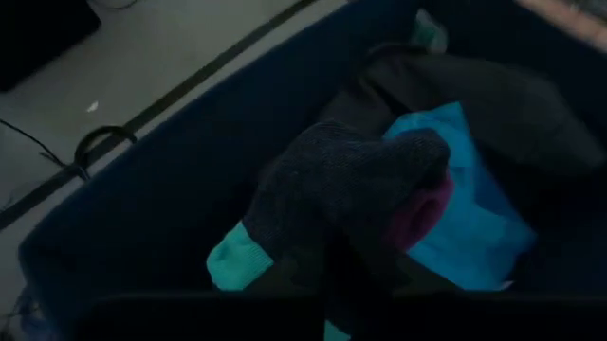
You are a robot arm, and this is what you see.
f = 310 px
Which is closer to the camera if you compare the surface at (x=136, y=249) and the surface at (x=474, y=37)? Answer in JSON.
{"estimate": "surface at (x=136, y=249)"}
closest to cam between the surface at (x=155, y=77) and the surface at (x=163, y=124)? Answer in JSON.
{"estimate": "surface at (x=163, y=124)"}
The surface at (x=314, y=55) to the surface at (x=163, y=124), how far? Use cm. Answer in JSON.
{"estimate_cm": 13.2}
